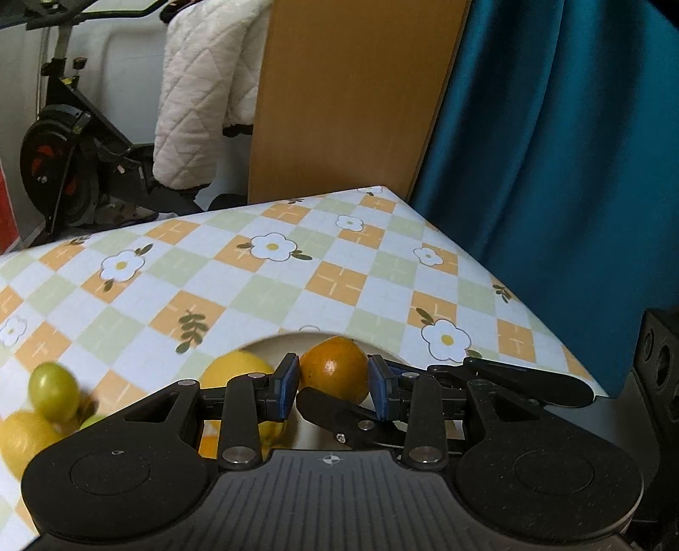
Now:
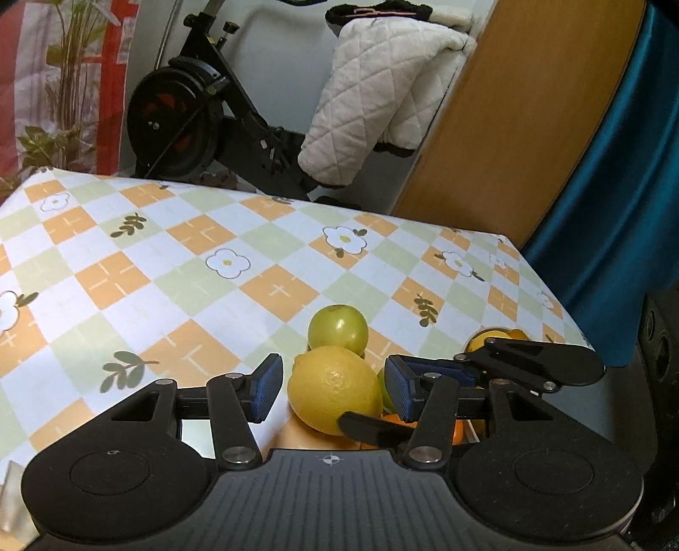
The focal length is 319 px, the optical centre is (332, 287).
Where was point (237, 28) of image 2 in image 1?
[85, 61]
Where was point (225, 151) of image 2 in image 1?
[110, 182]
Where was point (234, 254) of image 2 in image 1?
[19, 321]
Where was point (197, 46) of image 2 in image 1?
[57, 91]
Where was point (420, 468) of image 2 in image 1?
on the gripper
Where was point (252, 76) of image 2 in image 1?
[122, 99]
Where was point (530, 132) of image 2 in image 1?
[370, 56]
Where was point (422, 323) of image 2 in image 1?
[182, 350]
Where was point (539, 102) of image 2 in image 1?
[371, 18]
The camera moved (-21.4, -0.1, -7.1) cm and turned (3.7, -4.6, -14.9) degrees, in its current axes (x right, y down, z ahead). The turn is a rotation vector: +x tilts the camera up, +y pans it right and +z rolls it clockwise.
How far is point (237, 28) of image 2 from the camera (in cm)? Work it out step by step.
Match in image 1: (85, 61)
Lens distortion: too large to triangulate
Estimated depth: about 72.5 cm
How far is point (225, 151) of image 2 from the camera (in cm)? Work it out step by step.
Match in image 1: (110, 182)
Lens distortion: too large to triangulate
Estimated depth: about 102.7 cm
